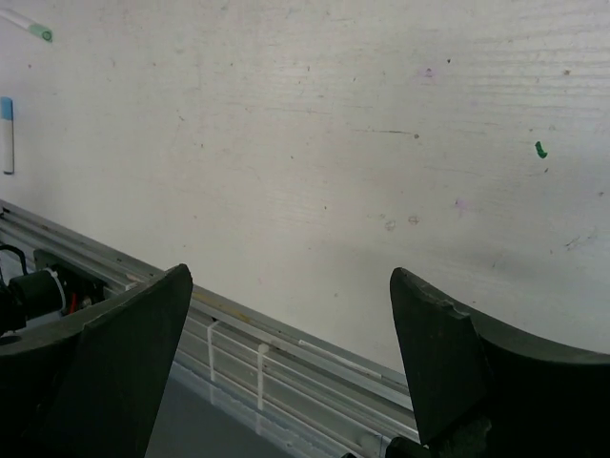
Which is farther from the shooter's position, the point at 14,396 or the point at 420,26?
the point at 420,26

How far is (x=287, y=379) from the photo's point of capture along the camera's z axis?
322 millimetres

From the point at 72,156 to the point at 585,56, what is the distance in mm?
507

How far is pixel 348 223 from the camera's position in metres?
0.249

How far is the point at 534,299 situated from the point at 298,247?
15.3cm

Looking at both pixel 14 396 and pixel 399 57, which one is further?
pixel 399 57

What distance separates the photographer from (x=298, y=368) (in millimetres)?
311

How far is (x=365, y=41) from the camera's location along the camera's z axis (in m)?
0.215

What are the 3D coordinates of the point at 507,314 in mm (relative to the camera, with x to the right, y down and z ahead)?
(110, 44, 202)

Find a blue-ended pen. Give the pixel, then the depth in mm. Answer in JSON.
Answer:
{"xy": [8, 134], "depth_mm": 553}

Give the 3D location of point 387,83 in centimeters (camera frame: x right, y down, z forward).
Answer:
(4.7, -8.6, 21.3)

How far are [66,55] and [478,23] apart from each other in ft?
1.424

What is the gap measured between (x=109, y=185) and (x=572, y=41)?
43.0 cm

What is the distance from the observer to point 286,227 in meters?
0.282

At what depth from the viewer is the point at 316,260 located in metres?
0.271

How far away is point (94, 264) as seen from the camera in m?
0.498

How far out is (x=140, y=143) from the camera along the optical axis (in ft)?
1.207

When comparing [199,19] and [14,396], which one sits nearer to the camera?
[14,396]
